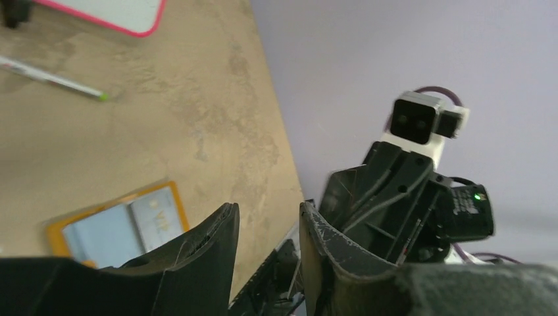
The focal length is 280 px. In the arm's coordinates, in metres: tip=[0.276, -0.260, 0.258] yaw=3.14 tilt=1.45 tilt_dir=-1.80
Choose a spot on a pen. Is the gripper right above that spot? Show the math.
Pen: at (39, 75)
Spot straight below the gripper: (35, 249)
Gap right in the picture ≈ -0.057 m
Gap up in the picture ≈ 0.157 m
Picture right, in the arm's axes = (cos(yaw), sin(yaw)) = (cos(3.14), sin(3.14)) = (-1.000, 0.002)
Picture up, in the arm's axes = (-sin(yaw), cos(yaw)) = (-0.002, -1.000)
Move = gap right * picture right + gap up * picture up = -0.057 * (-1.000, 0.002) + 0.157 * (-0.002, -1.000) = (0.057, -0.157) m
Goal = tip + move = (0.276, -0.260) + (0.057, -0.157) = (0.333, -0.417) m
Distance to move = sqrt(0.057^2 + (-0.157)^2) = 0.167 m
Lined up (within 0.02 m)? 0.167 >= 0.02, so no
